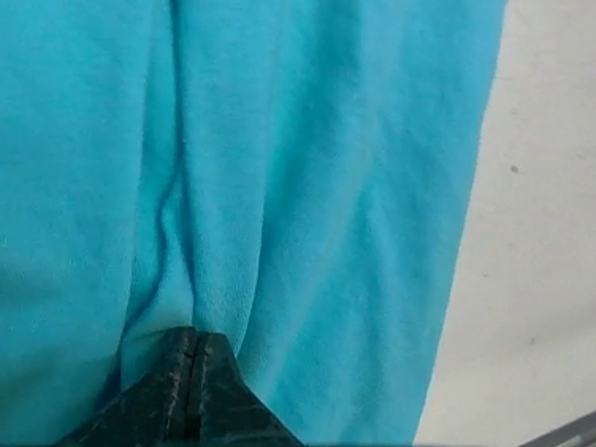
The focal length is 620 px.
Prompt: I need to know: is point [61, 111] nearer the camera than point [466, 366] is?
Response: Yes.

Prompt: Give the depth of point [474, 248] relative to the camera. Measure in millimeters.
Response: 200 mm.

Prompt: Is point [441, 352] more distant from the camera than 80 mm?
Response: Yes.

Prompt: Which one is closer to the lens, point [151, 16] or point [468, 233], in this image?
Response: Point [151, 16].

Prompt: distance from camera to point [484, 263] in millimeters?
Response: 204 mm.

